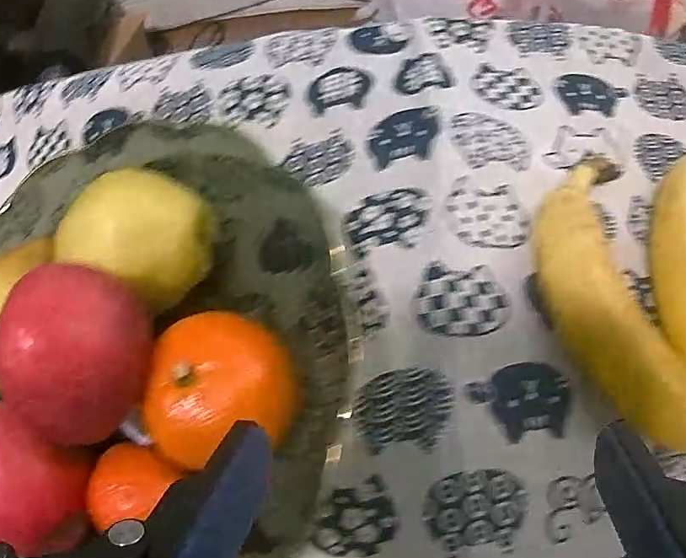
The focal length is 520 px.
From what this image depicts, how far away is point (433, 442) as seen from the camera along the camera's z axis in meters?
0.19

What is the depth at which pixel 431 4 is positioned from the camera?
614 mm

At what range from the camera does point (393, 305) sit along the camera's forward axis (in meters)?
0.22

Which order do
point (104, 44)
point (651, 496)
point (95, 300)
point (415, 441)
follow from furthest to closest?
1. point (104, 44)
2. point (415, 441)
3. point (95, 300)
4. point (651, 496)

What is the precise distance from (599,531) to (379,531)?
0.301 feet

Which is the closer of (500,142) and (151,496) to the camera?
(151,496)

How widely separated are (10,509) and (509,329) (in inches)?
8.71

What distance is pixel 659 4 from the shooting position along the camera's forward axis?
52.2 cm

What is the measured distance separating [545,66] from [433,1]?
40.8cm

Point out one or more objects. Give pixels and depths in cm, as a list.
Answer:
- white cloth [434, 244]: 22.3 cm
- glossy large orange [219, 388]: 17.9 cm
- small mandarin [126, 493]: 17.3 cm
- green scalloped plate [299, 236]: 25.5 cm

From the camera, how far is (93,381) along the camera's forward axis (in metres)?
0.16

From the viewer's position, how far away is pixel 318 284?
0.790ft

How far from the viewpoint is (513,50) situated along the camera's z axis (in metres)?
0.28

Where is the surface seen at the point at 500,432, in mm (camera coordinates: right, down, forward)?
(61, 61, 191)

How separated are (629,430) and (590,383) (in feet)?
0.38

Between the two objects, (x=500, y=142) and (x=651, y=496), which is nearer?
(x=651, y=496)

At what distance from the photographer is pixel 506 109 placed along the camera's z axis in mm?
265

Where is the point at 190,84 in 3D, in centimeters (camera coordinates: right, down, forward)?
(-9.7, -11.8, 29.4)
